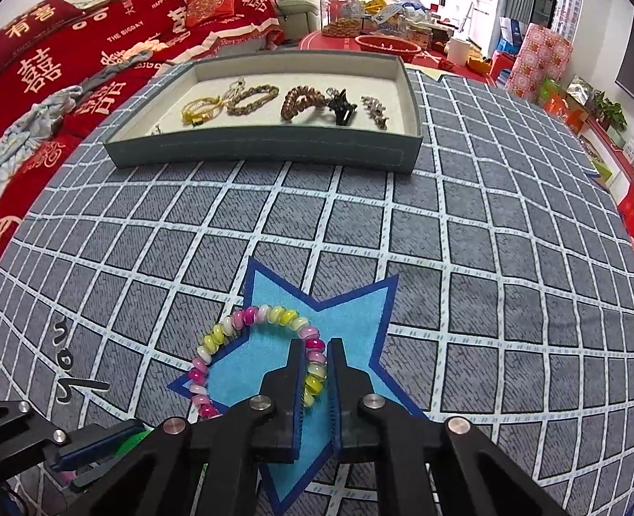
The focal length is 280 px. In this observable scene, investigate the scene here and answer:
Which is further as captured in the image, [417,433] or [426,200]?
[426,200]

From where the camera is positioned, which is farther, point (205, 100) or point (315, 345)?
point (205, 100)

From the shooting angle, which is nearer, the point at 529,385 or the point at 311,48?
the point at 529,385

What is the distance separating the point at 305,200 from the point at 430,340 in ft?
0.392

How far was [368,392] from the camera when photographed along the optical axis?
0.084 meters

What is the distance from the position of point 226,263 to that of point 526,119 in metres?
0.437

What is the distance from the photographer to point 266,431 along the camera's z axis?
0.066 m

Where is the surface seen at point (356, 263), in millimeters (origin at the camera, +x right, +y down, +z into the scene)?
(23, 3, 162)

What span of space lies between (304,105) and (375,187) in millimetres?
112

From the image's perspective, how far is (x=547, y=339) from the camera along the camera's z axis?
0.130 m

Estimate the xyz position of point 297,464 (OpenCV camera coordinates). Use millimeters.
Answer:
(-9, 96, 105)

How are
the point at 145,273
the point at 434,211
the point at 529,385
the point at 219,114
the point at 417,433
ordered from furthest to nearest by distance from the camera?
1. the point at 219,114
2. the point at 434,211
3. the point at 145,273
4. the point at 529,385
5. the point at 417,433

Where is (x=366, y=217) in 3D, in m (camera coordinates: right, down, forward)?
(0.032, -0.027, 0.180)

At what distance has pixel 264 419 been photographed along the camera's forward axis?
0.228 feet

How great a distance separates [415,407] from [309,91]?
28.3 centimetres

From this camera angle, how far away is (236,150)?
20.8cm

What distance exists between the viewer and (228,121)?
0.818ft

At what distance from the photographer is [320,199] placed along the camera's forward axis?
19.0 cm

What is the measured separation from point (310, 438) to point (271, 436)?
6.0 centimetres

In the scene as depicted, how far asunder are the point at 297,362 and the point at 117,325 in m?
0.128

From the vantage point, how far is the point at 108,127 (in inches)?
11.87

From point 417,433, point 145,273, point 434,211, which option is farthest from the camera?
point 434,211

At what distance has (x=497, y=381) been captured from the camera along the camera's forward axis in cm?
11.9
